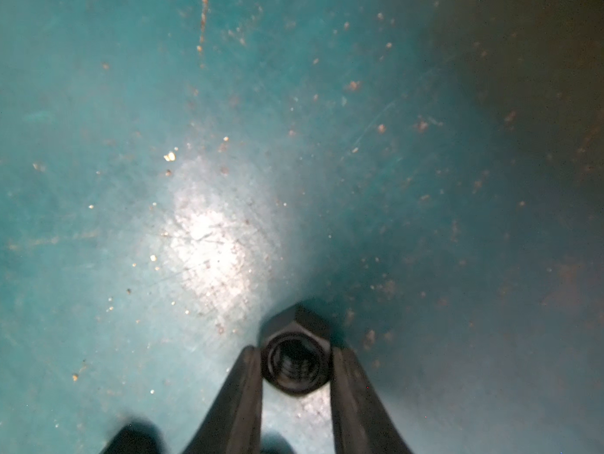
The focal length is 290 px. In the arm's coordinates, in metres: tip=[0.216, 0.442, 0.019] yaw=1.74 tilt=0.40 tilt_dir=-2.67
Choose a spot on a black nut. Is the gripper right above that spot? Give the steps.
Black nut: pixel (294, 370)
Where the gripper would land: (290, 366)
Error right in the picture ≈ 0.001 m
Error up in the picture ≈ 0.003 m
Picture right, in the arm's axes = (cos(yaw), sin(yaw)) = (cos(1.74), sin(1.74)) = (-0.168, 0.986)
Picture up, in the arm's axes = (-sin(yaw), cos(yaw)) = (-0.986, -0.168)
Move = error right * picture right + error up * picture up = 0.001 * (-0.168, 0.986) + 0.003 * (-0.986, -0.168) = (-0.003, 0.000) m
Goal = tip + move = (0.216, 0.442) + (-0.003, 0.000) = (0.213, 0.442) m
Distance to move = sqrt((-0.003)^2 + 0.000^2) = 0.003 m
Lined up (within 0.02 m)? 0.003 < 0.02, so yes
